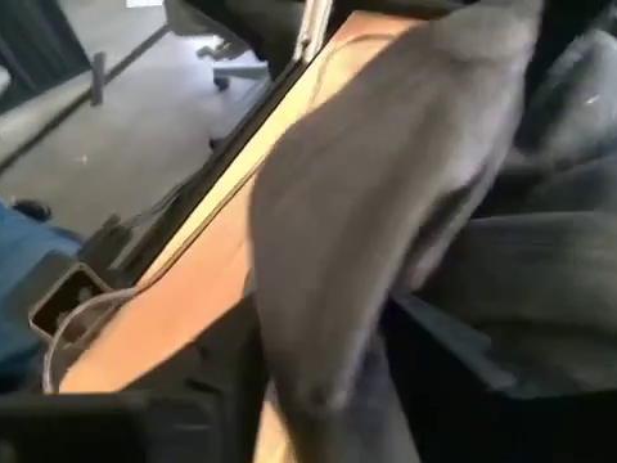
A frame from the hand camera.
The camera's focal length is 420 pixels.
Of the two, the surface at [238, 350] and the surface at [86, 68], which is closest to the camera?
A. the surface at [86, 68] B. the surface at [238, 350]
B.
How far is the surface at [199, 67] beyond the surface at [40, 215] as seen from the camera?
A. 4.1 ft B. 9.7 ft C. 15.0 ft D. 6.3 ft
A.
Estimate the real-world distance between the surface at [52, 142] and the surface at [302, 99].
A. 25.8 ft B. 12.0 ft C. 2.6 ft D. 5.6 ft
D.
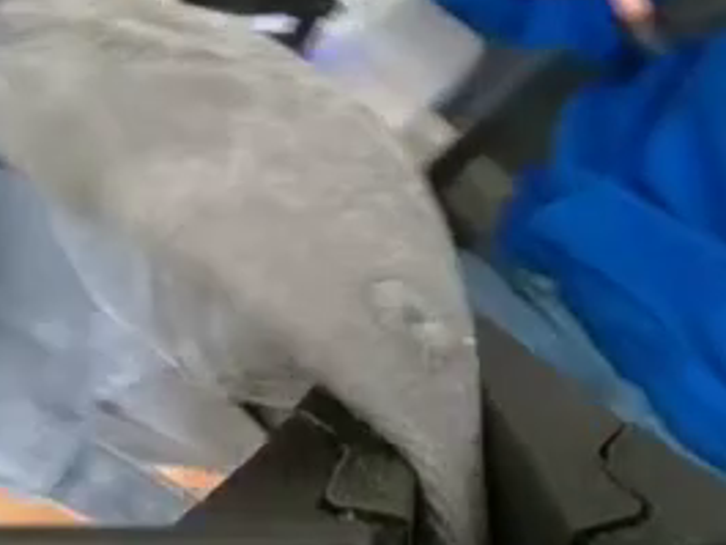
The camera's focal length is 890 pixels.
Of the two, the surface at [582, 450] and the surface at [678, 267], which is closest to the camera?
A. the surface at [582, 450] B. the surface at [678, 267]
A.
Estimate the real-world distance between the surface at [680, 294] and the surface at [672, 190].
0.3 ft
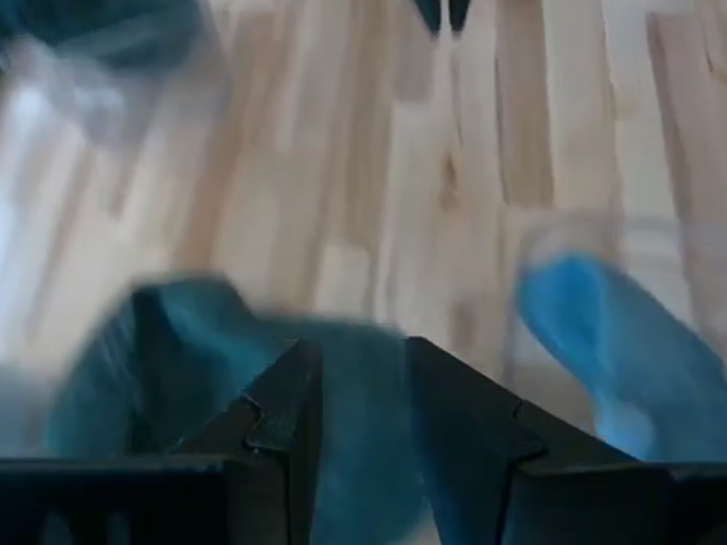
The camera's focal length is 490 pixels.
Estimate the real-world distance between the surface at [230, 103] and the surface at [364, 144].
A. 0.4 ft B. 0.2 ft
A.
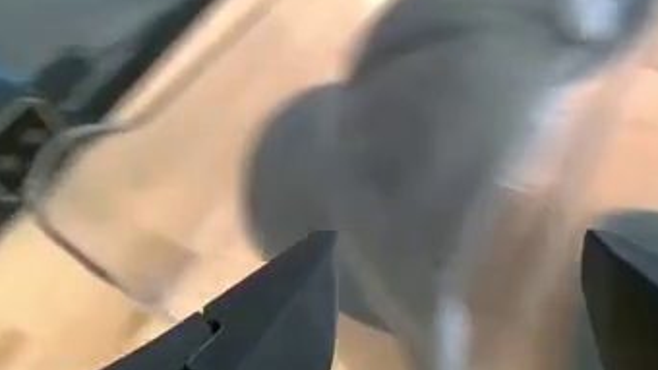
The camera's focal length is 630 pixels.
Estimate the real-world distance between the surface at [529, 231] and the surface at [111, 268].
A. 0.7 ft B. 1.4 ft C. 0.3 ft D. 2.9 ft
A.
